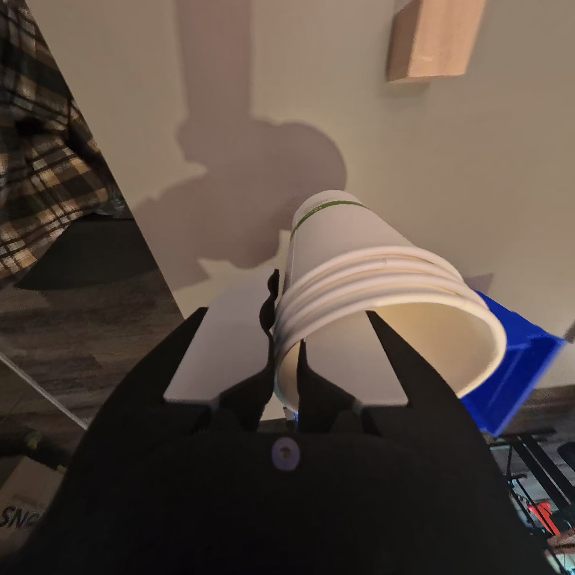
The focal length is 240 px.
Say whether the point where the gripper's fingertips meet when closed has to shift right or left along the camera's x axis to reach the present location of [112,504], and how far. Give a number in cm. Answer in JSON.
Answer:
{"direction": "left", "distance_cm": 3.1}

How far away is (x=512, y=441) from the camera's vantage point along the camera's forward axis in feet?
7.678

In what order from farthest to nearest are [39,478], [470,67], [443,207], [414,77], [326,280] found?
1. [39,478]
2. [443,207]
3. [470,67]
4. [414,77]
5. [326,280]

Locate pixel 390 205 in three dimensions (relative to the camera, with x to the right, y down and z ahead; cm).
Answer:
(10.8, -8.6, 25.3)

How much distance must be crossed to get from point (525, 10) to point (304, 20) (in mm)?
160

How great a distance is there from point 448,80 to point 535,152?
11.8 centimetres

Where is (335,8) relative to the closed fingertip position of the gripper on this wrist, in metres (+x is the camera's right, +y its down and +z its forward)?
(0.034, -0.187, 0.026)

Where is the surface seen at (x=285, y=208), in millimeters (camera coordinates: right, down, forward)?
(-2, -81, 249)

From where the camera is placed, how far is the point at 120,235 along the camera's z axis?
0.999 feet

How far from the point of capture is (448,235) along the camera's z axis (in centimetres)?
27.6

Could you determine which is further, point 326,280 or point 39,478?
point 39,478

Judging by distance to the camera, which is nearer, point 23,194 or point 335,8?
point 335,8

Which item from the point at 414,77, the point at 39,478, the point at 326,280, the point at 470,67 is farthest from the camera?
the point at 39,478

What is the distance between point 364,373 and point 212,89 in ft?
0.767

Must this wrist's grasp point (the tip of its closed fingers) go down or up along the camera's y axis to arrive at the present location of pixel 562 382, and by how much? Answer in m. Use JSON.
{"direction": "down", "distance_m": 0.195}

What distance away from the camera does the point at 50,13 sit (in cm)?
16.3

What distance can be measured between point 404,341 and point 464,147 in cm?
24.2

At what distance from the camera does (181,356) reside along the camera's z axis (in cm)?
7.4

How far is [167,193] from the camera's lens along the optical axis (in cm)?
23.4

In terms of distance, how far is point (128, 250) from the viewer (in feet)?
1.036

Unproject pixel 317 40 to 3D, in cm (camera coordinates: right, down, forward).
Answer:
(2.2, -18.3, 17.8)

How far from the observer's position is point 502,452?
8.438 feet

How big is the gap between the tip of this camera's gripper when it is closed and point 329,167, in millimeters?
141

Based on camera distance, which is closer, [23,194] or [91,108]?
[91,108]

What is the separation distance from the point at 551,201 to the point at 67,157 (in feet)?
1.826

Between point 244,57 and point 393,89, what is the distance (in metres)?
0.120

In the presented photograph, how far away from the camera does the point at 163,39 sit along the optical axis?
17.4 cm
